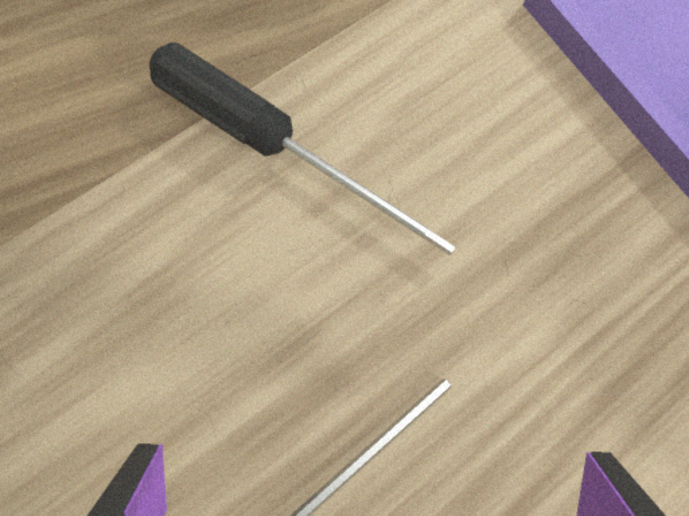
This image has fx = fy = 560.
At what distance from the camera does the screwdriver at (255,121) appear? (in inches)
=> 6.9 inches
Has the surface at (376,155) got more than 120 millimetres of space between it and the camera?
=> Yep
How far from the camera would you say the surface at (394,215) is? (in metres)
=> 0.176 metres
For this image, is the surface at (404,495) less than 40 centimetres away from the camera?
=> Yep
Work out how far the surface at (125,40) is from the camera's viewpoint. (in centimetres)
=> 19.8 centimetres
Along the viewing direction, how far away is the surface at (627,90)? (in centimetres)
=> 19.0 centimetres
